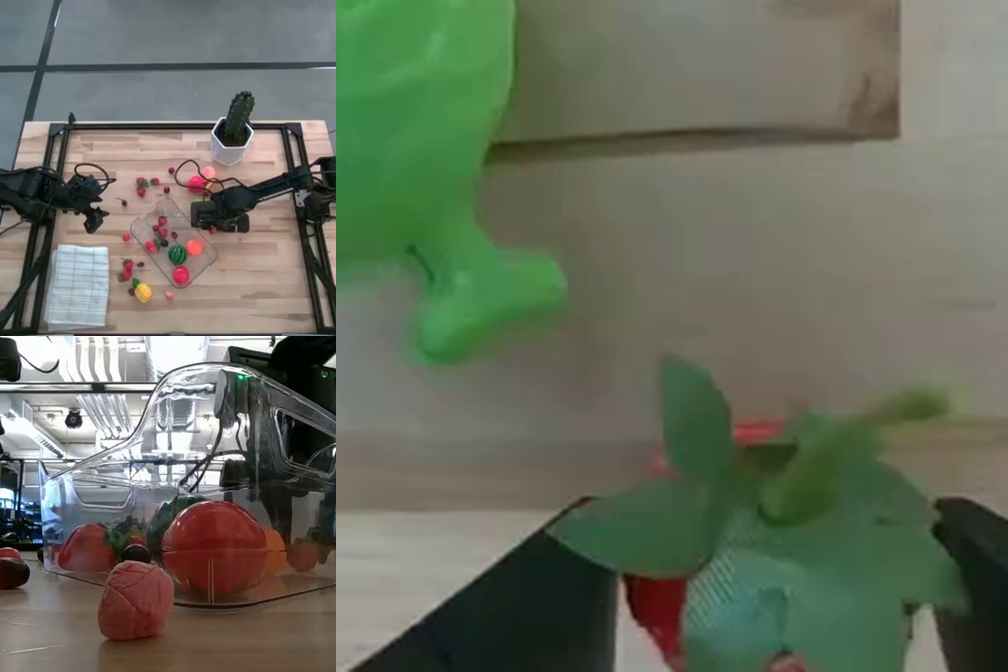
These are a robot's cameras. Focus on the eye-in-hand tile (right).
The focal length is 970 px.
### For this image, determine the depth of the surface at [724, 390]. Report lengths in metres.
0.113 metres

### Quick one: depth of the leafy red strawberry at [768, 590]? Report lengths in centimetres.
8.8 centimetres

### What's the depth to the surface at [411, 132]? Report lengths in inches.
3.0 inches

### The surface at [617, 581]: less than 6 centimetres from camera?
No

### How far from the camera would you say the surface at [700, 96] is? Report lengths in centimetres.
10.2 centimetres

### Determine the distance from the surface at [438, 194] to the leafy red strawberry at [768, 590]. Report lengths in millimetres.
45 millimetres

